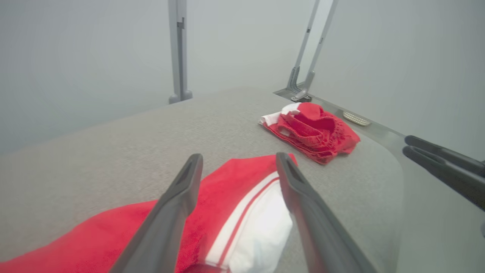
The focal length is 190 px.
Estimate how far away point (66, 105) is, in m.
0.51
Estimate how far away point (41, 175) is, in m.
0.23
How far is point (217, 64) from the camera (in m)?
0.84
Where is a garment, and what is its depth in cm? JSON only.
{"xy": [308, 127], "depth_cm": 33.7}
